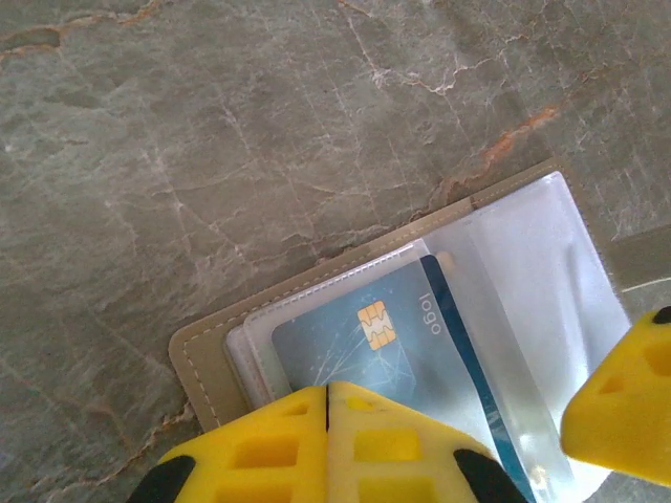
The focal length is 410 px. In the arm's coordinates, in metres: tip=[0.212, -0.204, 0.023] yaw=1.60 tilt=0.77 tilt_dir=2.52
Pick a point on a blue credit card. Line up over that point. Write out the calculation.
Blue credit card: at (362, 351)
Spot straight below the gripper: (307, 393)
Error right in the image ≈ 0.014 m
Error up in the image ≈ 0.011 m
Image right, in the arm's axes = (cos(yaw), sin(yaw)) = (cos(1.60), sin(1.60)) = (-0.029, 1.000)
Image up, in the arm's axes = (-sin(yaw), cos(yaw)) = (-1.000, -0.029)
Move = error right · image right + error up · image up = 0.014 · (-0.029, 1.000) + 0.011 · (-1.000, -0.029) = (-0.011, 0.014) m
Target = tip + move = (0.212, -0.204) + (-0.011, 0.014) = (0.201, -0.190) m
Length of the move = √((-0.011)² + 0.014²) = 0.018 m
Lined up to begin with (within 0.02 m)? 0.018 < 0.02, so yes
